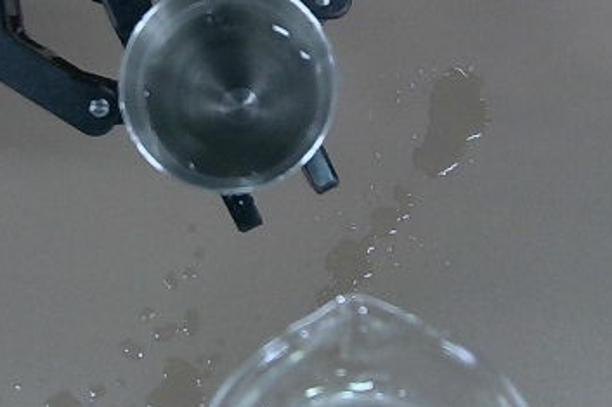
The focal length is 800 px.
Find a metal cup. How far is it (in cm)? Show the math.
Location: (226, 68)
Edges: (120, 85), (335, 85)
Span in the image = 335 − 120 = 215 px
Actual span ≈ 4.7 cm
Depth = focal length × actual span ÷ span in the image = 800 × 4.7 ÷ 215 = 17.5 cm
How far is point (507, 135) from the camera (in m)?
0.43
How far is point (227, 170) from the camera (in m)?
0.18
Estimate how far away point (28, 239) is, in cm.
41.8
